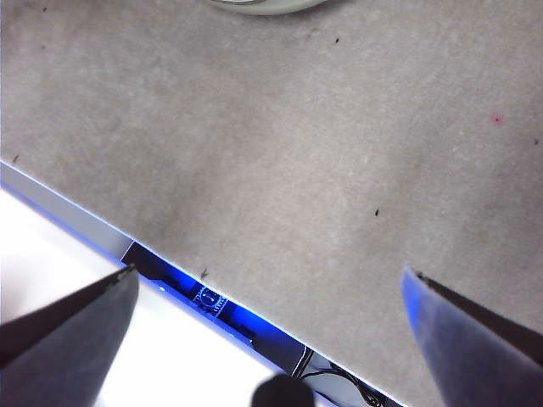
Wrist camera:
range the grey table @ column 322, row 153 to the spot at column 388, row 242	9.8 cm
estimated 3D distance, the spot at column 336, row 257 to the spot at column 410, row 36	21.2 cm
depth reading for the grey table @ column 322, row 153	34.6 cm
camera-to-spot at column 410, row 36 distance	35.1 cm
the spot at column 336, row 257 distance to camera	33.2 cm
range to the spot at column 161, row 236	35.0 cm
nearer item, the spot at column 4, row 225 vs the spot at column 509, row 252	the spot at column 509, row 252
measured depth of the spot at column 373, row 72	35.1 cm
